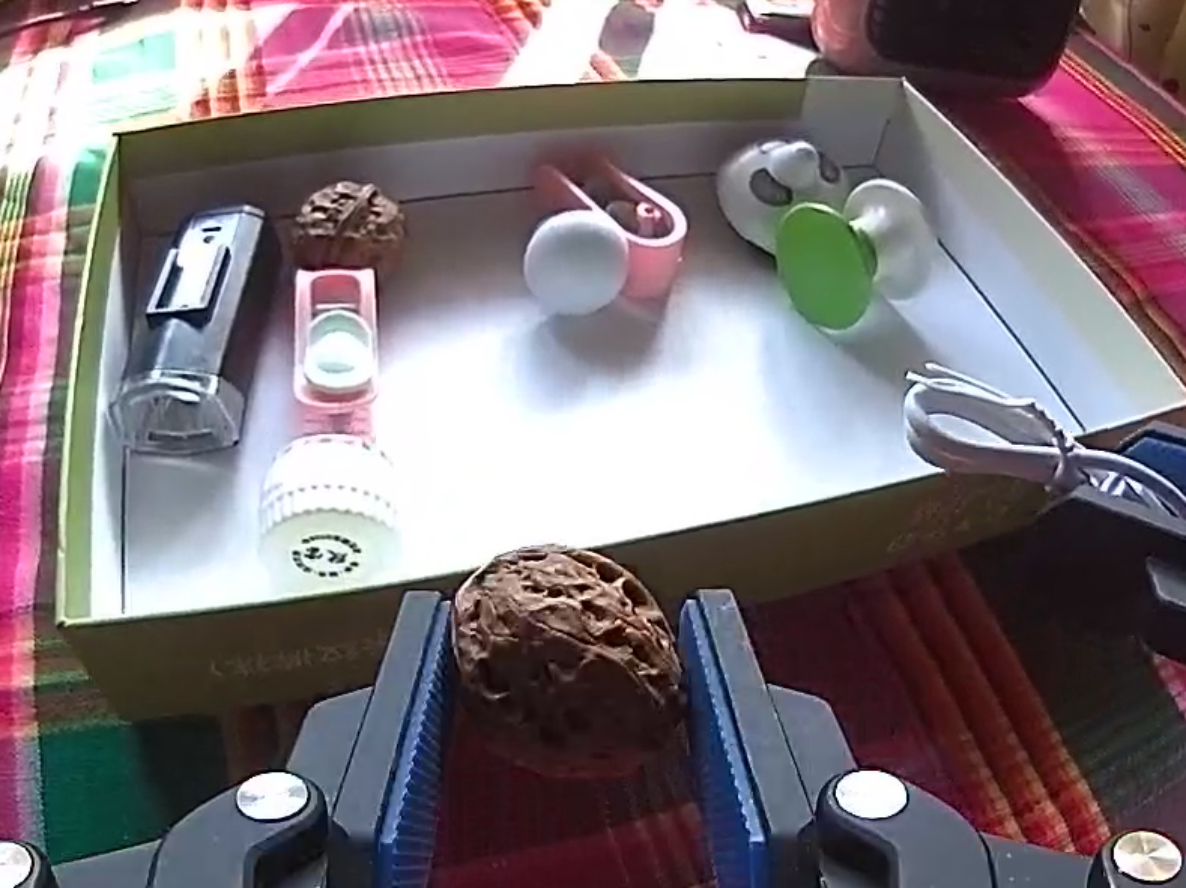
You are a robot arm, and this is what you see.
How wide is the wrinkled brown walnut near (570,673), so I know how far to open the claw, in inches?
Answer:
1.0 inches
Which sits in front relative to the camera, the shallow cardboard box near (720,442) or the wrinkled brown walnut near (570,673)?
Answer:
The wrinkled brown walnut
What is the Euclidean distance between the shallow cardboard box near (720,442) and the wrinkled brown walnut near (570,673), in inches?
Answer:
4.5 inches
